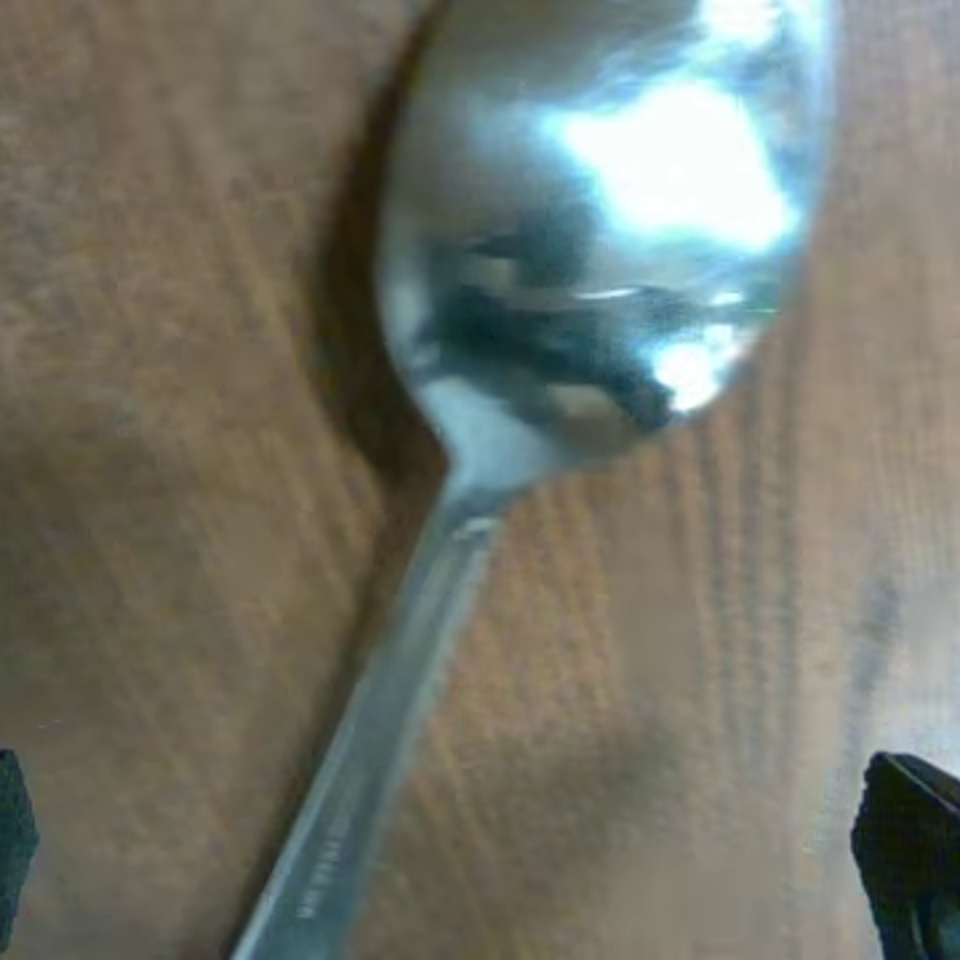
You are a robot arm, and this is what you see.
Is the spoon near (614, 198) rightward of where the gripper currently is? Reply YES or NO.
YES
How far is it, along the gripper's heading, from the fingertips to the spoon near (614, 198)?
1.9 cm
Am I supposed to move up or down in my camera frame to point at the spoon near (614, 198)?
up
